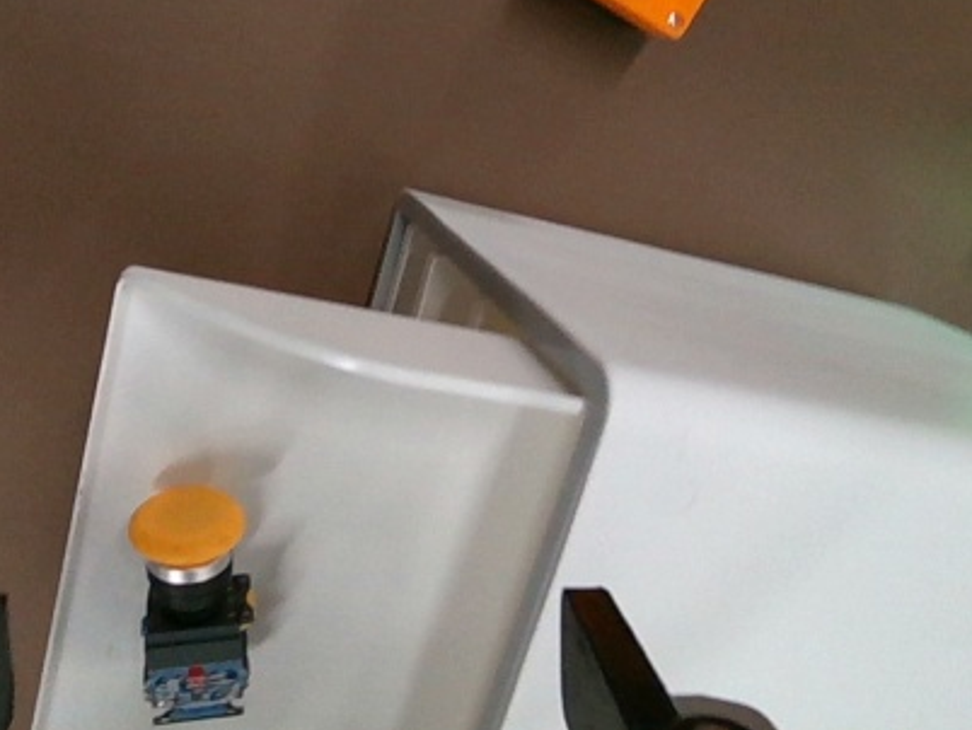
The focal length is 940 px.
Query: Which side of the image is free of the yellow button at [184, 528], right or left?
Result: Right
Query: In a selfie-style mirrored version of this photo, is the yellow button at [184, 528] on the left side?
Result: No
